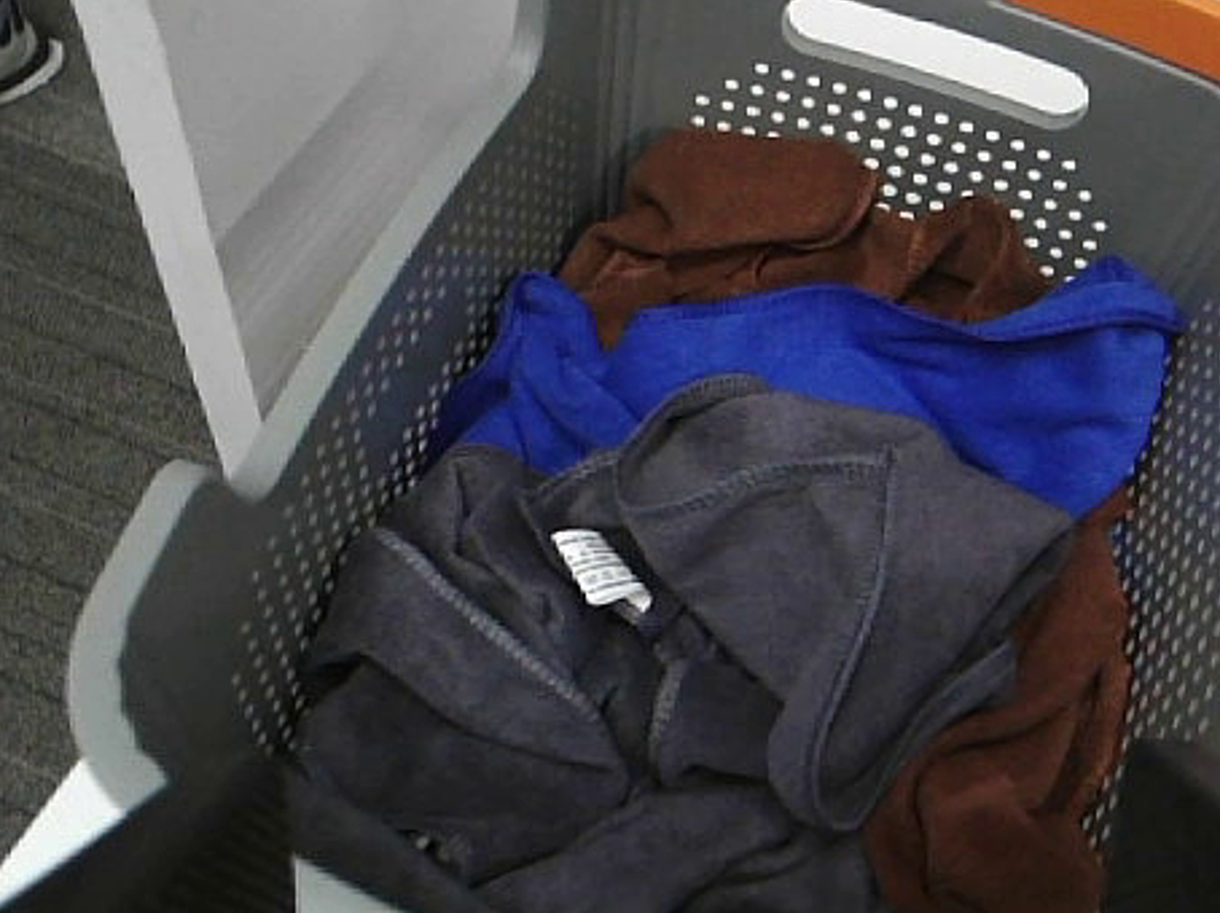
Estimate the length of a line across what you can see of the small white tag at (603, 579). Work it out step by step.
Actual size: about 3.7 cm
Endpoints: (561, 530), (636, 618)
Apparent size = sqrt((636 - 561)^2 + (618 - 530)^2) = 116 px
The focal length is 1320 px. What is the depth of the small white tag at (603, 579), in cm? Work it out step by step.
Depth = focal length * actual size / apparent size = 1320 * 3.7 / 116 = 42.1 cm
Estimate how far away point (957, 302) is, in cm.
54.0
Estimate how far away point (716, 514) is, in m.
0.387
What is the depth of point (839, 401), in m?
0.512
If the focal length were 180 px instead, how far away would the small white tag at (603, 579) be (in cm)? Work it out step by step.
Depth = focal length * actual size / apparent size = 180 * 3.7 / 116 = 5.7 cm
